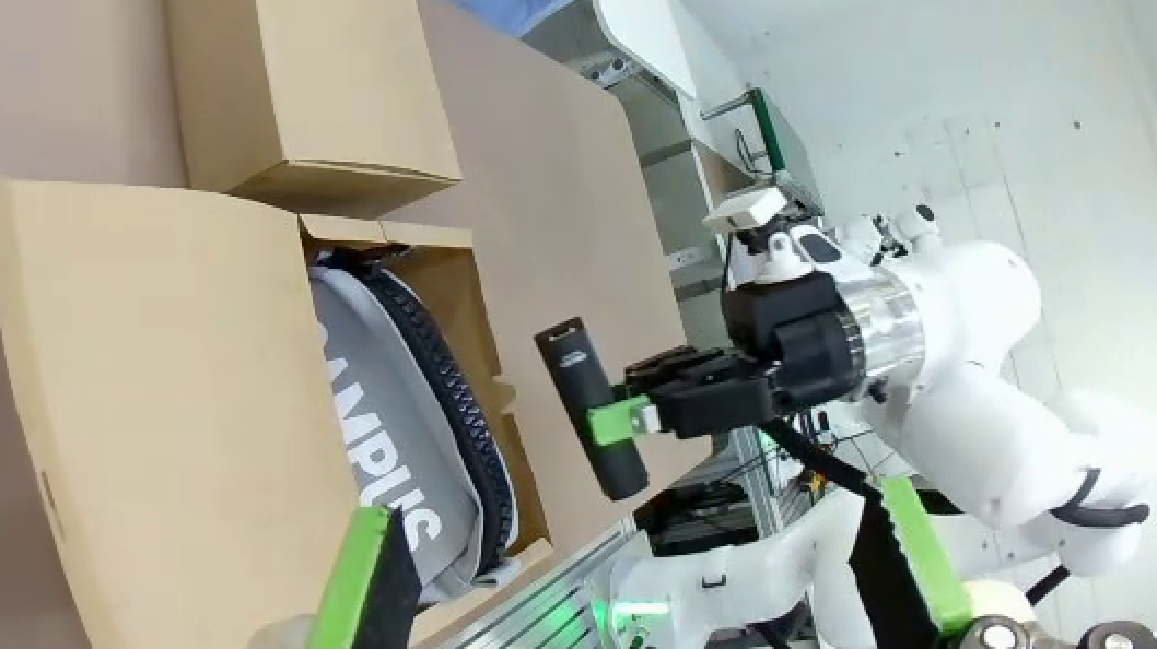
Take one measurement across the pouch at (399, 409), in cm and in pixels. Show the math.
True span ≈ 21.3 cm
Edges: (327, 254), (481, 582)
Span in the image = √((481 − 327)² + (582 − 254)²) = 362 px
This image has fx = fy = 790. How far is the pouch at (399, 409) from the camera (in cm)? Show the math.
Depth = focal length × true span ÷ span in the image = 790 × 21.3 ÷ 362 = 46.5 cm
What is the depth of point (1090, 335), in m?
2.931
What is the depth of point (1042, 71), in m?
3.085
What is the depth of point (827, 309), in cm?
50.0
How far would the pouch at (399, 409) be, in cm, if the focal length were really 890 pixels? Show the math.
Depth = focal length × true span ÷ span in the image = 890 × 21.3 ÷ 362 = 52.4 cm
